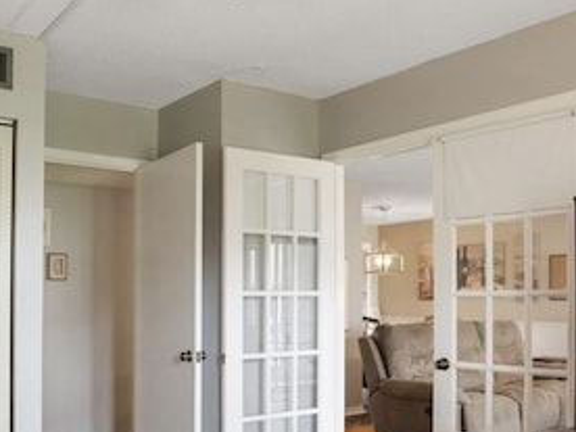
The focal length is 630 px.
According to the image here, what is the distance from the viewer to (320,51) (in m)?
3.29

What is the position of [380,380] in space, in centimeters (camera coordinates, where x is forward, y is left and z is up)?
(503, -73, -133)

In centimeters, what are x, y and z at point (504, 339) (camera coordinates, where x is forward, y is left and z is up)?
(300, -98, -58)

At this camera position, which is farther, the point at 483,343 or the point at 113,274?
the point at 113,274

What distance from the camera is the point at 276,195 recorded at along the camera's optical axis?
373 centimetres

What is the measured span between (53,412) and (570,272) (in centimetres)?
371

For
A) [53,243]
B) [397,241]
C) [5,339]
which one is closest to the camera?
[5,339]

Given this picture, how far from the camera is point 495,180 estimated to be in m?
3.10

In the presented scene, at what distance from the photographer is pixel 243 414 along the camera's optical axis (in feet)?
11.2

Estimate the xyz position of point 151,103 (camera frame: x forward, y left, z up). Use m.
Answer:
(4.02, 0.88, 0.70)

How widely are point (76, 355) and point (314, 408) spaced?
2120mm

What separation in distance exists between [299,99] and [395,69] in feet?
2.16

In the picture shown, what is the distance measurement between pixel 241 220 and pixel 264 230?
7.2 inches

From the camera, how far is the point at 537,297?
289 centimetres

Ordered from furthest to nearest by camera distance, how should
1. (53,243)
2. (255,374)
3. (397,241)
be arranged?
(397,241)
(53,243)
(255,374)

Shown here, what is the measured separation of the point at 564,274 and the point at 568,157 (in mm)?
494

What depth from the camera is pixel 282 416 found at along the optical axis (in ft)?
11.7

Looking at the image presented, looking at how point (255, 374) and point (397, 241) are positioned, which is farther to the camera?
point (397, 241)

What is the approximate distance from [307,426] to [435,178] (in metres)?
1.59

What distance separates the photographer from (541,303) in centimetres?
288

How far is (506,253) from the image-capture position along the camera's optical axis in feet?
9.94

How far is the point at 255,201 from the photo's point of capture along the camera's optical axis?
11.9 feet

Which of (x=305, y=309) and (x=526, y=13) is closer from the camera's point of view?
(x=526, y=13)
